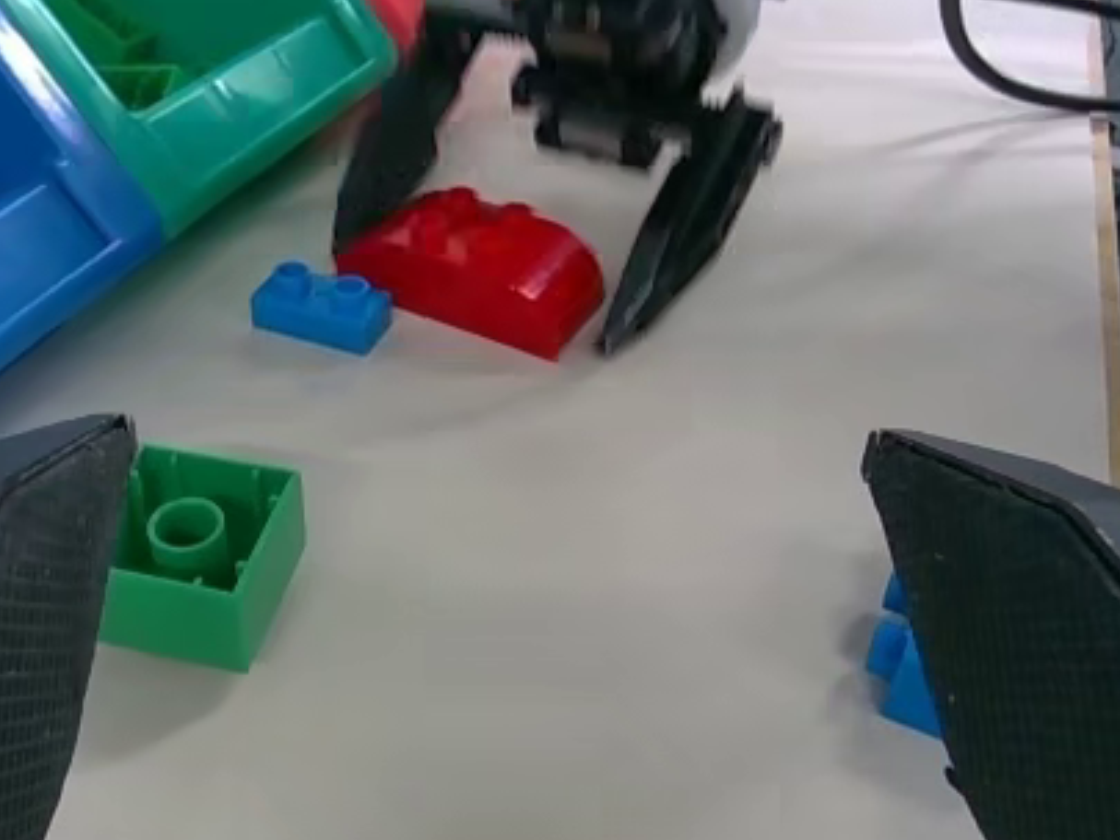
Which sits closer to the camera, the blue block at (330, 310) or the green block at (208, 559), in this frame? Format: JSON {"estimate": "green block"}
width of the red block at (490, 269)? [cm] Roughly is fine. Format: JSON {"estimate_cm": 3}
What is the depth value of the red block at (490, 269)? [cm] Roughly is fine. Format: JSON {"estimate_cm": 26}
